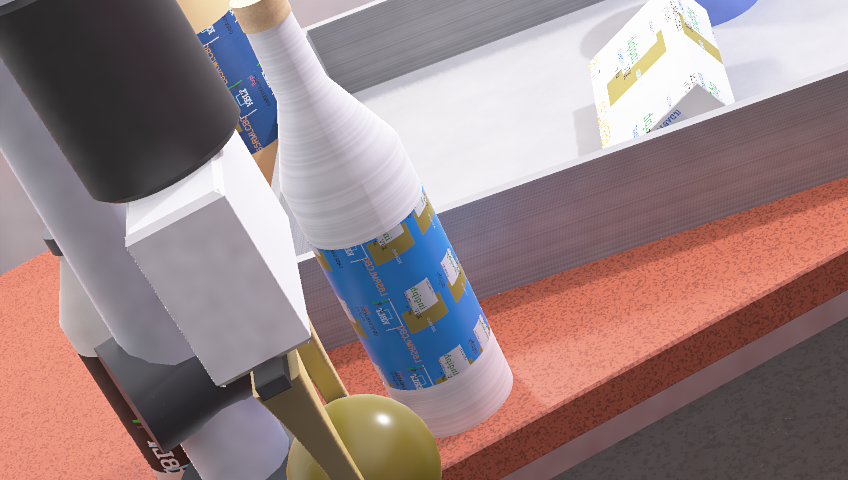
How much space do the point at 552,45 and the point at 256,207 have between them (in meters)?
0.901

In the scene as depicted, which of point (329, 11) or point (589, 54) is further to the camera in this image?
point (329, 11)

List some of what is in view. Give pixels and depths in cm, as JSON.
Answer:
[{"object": "bottle", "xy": [376, 235], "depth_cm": 97.6}]

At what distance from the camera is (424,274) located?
998 millimetres

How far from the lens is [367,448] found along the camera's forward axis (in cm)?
59.4

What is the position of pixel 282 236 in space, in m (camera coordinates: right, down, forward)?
(-0.049, -0.001, 0.589)

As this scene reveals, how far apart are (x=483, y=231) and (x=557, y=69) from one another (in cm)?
30.2

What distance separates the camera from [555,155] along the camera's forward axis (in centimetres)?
128.0

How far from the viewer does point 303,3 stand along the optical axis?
1635mm

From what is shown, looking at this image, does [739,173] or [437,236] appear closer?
[437,236]

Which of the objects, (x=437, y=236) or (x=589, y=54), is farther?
(x=589, y=54)

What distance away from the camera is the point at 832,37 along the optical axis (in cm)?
125.9

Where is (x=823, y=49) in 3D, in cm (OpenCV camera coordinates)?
(29.5, -14.1, 125.0)

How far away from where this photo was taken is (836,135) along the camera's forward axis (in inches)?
43.05

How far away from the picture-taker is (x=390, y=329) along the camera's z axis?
1.010 metres

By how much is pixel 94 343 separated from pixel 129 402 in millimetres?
67

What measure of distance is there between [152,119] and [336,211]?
443 mm

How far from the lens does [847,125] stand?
108.9cm
